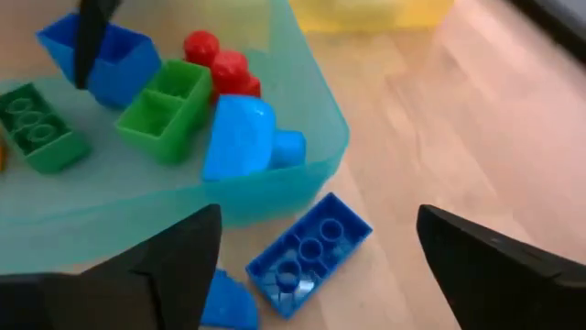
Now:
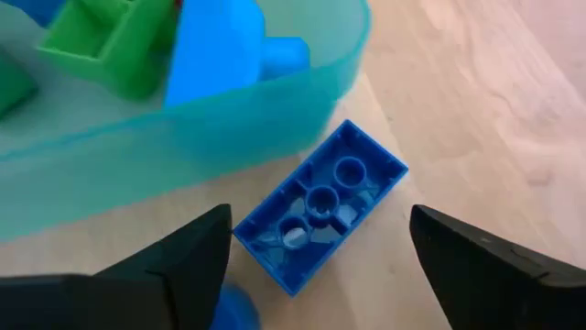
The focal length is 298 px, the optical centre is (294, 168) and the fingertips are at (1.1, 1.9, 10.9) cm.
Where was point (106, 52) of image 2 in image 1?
[164, 133]
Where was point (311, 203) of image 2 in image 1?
[303, 250]
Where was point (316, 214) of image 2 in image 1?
[305, 259]
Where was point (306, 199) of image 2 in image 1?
[299, 247]
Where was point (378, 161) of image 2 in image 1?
[351, 223]
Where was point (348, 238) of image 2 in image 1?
[328, 280]
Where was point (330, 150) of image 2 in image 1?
[317, 213]
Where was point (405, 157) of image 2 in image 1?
[370, 221]
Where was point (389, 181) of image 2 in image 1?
[359, 239]
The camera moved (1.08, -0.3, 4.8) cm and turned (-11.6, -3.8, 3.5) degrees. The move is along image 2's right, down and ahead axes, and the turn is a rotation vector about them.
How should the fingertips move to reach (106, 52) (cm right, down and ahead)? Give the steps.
Same point in image 1: (164, 133)
Lens distortion: small
Without the rotation = (164, 133) rotated by (11.6, 3.8, -3.5) degrees = (178, 79)
Parallax in x = 178 - 106 = 72 px
Pixels from centre = 178 - 294 = -116 px
Depth = (focal length · move right - pixels from centre · move ahead) / parallax = (298 · 1.08 - (-116) · 4.8) / 72 = (321.84 - (-556.8)) / 72 = 878.64 / 72 = 12.2 cm
Right of the camera = (x - centre x) · depth / focal length = (106 - 294) · 12.2 / 298 = -7.7 cm
Down from the camera = (y - centre y) · depth / focal length = (52 - 168) · 12.2 / 298 = -4.7 cm
Offset = (right, down, depth) - fingertips = (-7.7, -4.7, 12.2) - (1.1, 1.9, 10.9) = (-8.8, -6.6, 1.3) cm
Between the fingers? no
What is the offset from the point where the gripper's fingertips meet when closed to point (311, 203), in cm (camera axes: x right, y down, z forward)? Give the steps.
Same point in image 1: (303, 250)
Lens distortion: small
Without the rotation = (303, 250) rotated by (11.6, 3.8, -3.5) degrees = (325, 187)
Parallax in y = 187 - 203 = -16 px
Pixels from centre = 187 - 168 = 19 px
Depth = (focal length · move down - pixels from centre · move ahead) / parallax = (298 · (-0.3) - 19 · 4.8) / (-16) = (-89.4 - 91.2) / (-16) = -180.6 / (-16) = 11.3 cm
Right of the camera = (x - centre x) · depth / focal length = (311 - 294) · 11.3 / 298 = 0.6 cm
Down from the camera = (y - centre y) · depth / focal length = (203 - 168) · 11.3 / 298 = 1.3 cm
Offset = (right, down, depth) - fingertips = (0.6, 1.3, 11.3) - (1.1, 1.9, 10.9) = (-0.5, -0.6, 0.4) cm
Between the fingers? maybe
